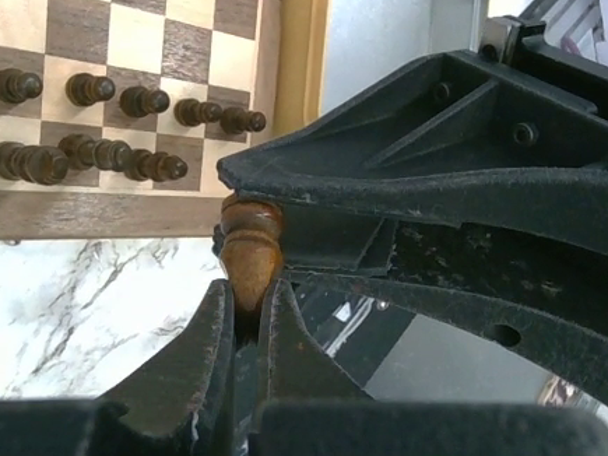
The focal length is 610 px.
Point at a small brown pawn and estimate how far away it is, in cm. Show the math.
Pixel: (196, 111)
Edges: (175, 112), (221, 112)
Span in the image = 221 - 175 = 46 px
Actual span ≈ 2.6 cm
Depth = focal length × actual span / span in the image = 610 × 2.6 / 46 = 34.5 cm
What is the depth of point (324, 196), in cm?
14.9
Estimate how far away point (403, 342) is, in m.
0.535
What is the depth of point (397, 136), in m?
0.170
